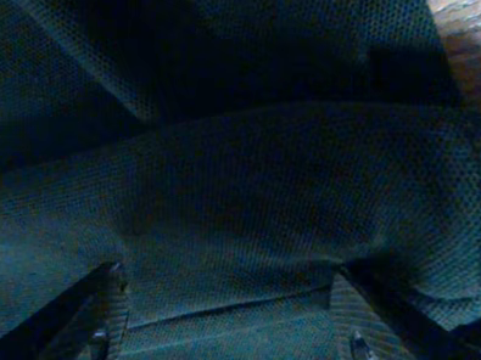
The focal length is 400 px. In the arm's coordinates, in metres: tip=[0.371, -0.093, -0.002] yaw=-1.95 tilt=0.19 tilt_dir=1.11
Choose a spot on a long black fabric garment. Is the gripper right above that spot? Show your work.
Long black fabric garment: pixel (151, 96)
Where the gripper would land: (229, 284)
Offset right in the image ≈ -0.019 m
Offset up in the image ≈ 0.043 m
Image right, in the arm's axes = (cos(yaw), sin(yaw)) = (cos(-1.95), sin(-1.95)) = (-0.370, -0.929)
Image up, in the arm's axes = (-sin(yaw), cos(yaw)) = (0.929, -0.370)
Move = offset right × image right + offset up × image up = -0.019 × (-0.370, -0.929) + 0.043 × (0.929, -0.370) = (0.047, 0.002) m
New position = tip + move = (0.371, -0.093) + (0.047, 0.002) = (0.418, -0.091) m
Distance to move = √(0.047² + 0.002²) = 0.047 m
Lined up (within 0.02 m)? 0.047 ≥ 0.02, so no
